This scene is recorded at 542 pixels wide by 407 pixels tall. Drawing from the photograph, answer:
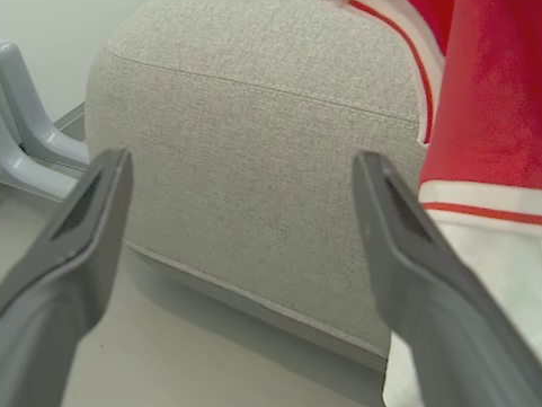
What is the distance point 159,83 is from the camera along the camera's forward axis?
1.504 feet

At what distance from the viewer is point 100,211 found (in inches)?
3.44

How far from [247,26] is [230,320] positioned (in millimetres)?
348

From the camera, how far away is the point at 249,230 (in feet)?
1.534

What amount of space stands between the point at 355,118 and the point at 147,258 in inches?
12.67

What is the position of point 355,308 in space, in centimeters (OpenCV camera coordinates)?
(6.8, 8.3, 46.6)

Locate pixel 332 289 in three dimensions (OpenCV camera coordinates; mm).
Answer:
(50, 68, 464)

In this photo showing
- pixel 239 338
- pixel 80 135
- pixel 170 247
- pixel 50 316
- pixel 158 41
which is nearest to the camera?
pixel 50 316

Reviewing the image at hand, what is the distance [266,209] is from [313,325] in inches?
5.23

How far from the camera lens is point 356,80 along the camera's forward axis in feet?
1.302

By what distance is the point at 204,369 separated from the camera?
610mm

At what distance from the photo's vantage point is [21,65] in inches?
29.76

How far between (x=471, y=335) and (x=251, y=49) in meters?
0.391

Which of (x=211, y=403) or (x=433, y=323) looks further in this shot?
(x=211, y=403)

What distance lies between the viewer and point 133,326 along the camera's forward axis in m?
0.655

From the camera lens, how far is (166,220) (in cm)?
52.4

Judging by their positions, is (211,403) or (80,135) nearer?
(211,403)

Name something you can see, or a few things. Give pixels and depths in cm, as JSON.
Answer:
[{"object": "seat", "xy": [237, 122], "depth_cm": 42.7}]
